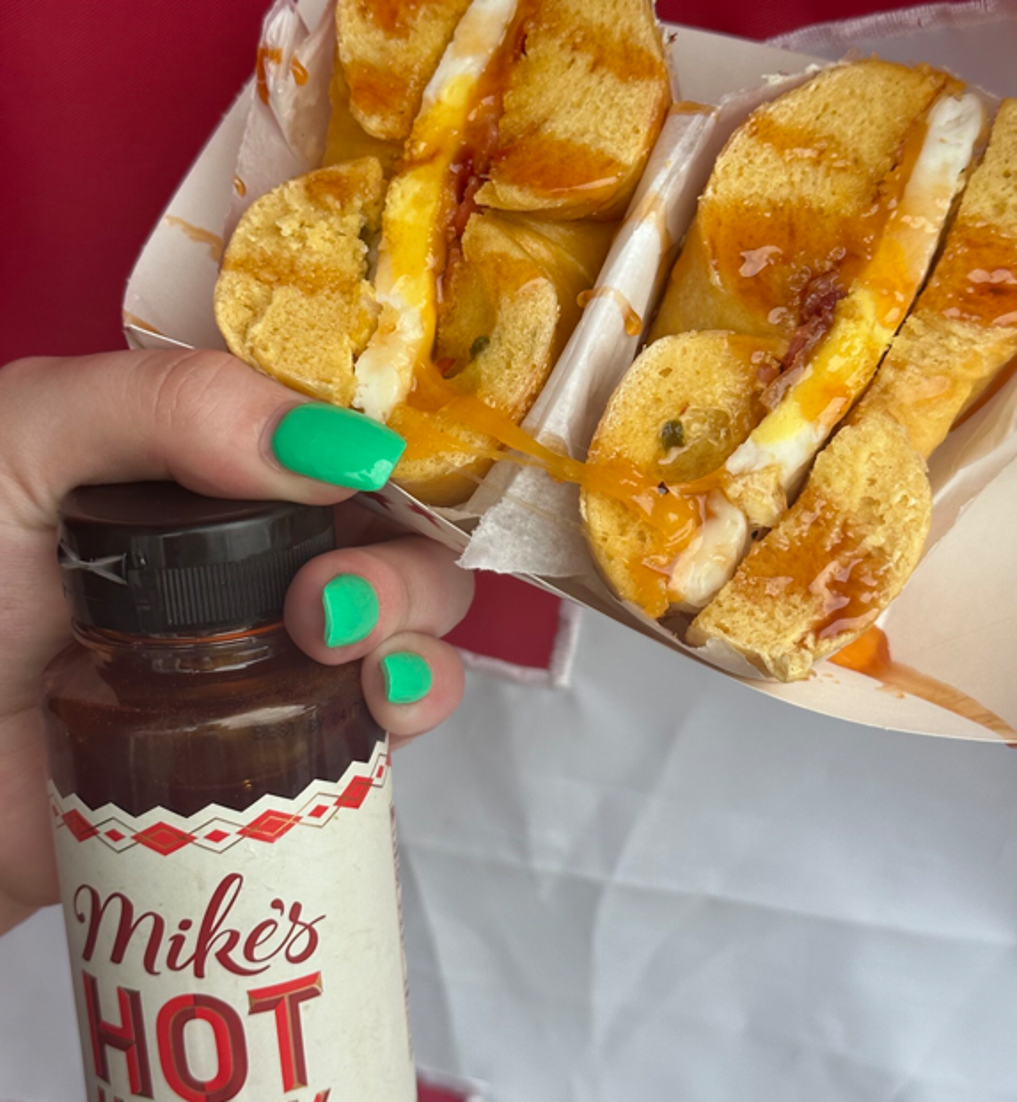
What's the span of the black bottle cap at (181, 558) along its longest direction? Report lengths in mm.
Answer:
41 millimeters
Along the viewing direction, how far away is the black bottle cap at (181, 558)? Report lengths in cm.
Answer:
22.8 centimeters
